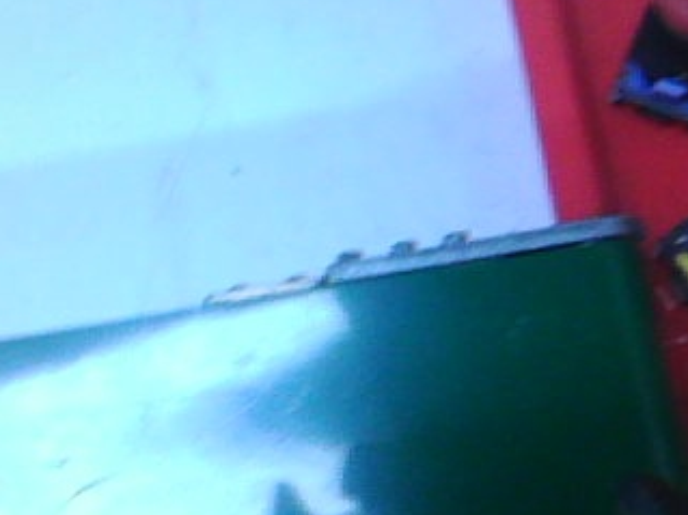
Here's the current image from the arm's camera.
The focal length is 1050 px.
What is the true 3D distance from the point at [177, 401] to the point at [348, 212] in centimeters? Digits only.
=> 10.5
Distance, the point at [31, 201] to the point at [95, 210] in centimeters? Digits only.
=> 2.3
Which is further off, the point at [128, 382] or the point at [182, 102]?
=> point at [182, 102]
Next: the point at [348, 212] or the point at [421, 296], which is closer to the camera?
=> point at [421, 296]
